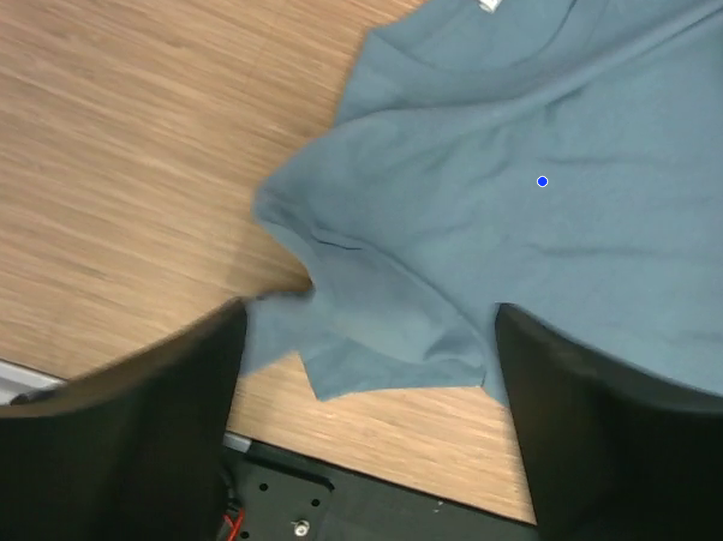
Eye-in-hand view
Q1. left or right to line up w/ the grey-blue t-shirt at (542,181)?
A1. right

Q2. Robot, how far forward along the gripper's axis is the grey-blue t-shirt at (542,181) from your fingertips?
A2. about 17.9 centimetres

